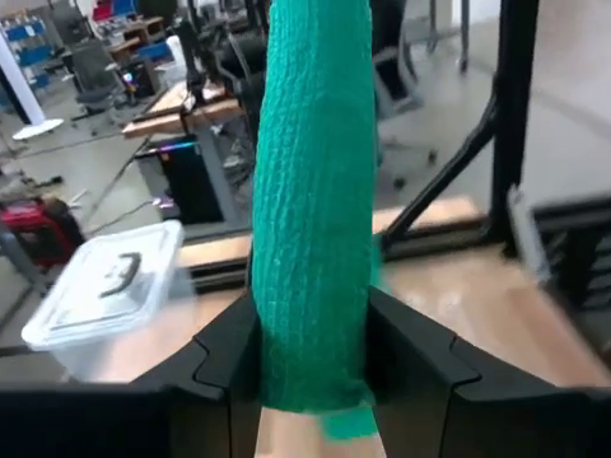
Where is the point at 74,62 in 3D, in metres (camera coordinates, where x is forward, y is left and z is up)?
(4.709, 2.766, 1.991)

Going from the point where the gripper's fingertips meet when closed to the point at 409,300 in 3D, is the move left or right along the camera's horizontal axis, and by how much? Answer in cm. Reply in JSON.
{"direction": "right", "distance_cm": 16.5}

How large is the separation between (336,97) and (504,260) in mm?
719

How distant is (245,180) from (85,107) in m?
3.299

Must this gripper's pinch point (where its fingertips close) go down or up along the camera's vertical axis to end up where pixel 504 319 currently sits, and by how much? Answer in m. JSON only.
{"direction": "down", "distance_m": 0.111}

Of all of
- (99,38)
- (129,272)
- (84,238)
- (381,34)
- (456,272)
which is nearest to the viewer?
(129,272)

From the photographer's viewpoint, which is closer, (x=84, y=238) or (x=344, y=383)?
(x=344, y=383)

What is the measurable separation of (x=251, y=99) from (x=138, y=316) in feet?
1.033

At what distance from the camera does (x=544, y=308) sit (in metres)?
0.621

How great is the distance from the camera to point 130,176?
3.732 m

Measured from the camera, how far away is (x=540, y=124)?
309.5cm

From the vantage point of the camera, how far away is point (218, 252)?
0.886 m

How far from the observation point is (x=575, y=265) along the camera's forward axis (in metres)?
0.775

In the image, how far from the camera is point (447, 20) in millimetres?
4824

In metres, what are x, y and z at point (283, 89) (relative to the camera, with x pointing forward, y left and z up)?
(0.094, 0.005, 0.032)

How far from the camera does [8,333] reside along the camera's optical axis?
6.827 feet

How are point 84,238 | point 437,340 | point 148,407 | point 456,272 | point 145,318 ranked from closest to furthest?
point 148,407 → point 437,340 → point 145,318 → point 456,272 → point 84,238

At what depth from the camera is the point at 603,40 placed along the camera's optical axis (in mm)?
4271

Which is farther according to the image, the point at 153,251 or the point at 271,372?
the point at 153,251

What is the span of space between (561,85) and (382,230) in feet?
11.945

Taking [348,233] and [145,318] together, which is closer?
[348,233]

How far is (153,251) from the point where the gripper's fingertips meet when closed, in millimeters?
597

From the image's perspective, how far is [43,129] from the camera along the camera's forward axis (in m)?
3.202

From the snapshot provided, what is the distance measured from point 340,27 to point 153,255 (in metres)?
0.606

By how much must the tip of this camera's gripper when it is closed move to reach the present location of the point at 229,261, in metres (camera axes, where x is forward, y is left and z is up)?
(0.725, 0.157, -0.047)

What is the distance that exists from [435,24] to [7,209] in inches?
185.12

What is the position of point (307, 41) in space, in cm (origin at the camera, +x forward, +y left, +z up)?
(9.4, 0.0, 4.3)
